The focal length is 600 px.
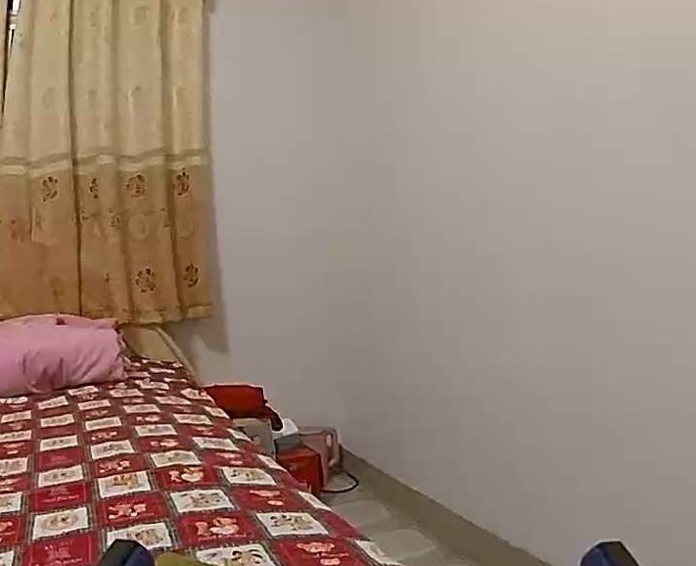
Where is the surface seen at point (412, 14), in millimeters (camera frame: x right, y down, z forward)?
(204, -900, 1869)

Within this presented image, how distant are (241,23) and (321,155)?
63.4 cm

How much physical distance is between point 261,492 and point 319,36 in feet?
6.736

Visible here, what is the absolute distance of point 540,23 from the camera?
139.8cm

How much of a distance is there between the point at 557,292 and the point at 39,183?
1.639 meters

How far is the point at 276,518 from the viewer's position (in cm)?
69.9

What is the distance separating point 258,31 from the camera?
227.0 centimetres

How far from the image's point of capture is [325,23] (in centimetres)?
237.6

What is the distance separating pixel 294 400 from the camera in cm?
229.7

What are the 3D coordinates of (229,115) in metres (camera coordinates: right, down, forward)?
(-0.445, -0.646, 2.219)

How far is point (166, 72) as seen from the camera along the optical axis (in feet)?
6.820

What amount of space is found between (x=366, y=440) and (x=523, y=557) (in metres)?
0.833

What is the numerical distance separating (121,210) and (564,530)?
1.701 meters

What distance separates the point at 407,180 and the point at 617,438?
1.046 m

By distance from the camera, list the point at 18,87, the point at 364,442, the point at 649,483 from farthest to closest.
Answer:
the point at 364,442
the point at 18,87
the point at 649,483

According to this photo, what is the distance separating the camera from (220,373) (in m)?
2.184

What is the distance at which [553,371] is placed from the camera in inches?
55.67

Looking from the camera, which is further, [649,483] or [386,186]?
[386,186]

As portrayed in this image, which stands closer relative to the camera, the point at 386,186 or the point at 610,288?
the point at 610,288

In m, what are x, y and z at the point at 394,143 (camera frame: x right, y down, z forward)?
(0.152, -0.468, 1.984)

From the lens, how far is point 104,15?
76.21 inches

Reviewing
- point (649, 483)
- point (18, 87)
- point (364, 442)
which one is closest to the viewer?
point (649, 483)

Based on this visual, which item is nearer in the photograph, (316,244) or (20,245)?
(20,245)
